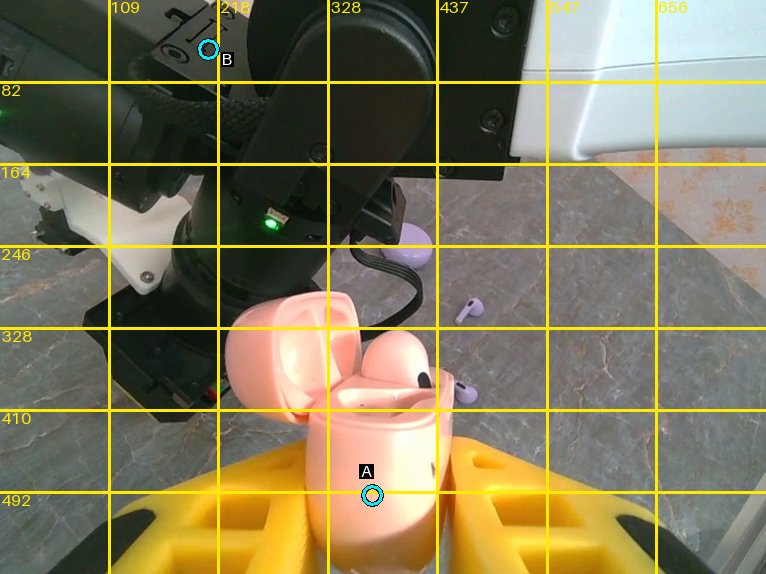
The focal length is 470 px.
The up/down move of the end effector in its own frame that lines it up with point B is 7.5 cm up.
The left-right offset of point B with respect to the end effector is 5.1 cm to the left.
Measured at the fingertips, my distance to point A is 3.0 cm.
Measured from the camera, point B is 13.5 cm away.
